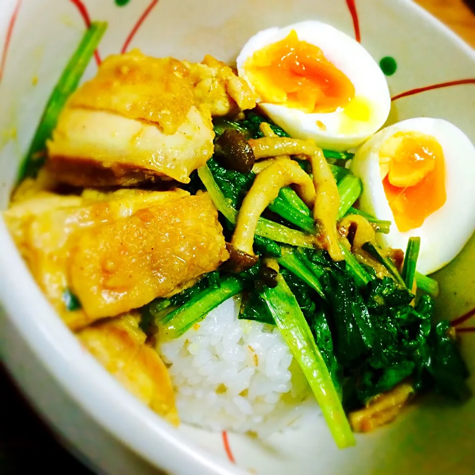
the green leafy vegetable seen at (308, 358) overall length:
2.4in
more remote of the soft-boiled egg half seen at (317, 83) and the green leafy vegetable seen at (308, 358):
The soft-boiled egg half
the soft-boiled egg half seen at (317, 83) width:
1.7in
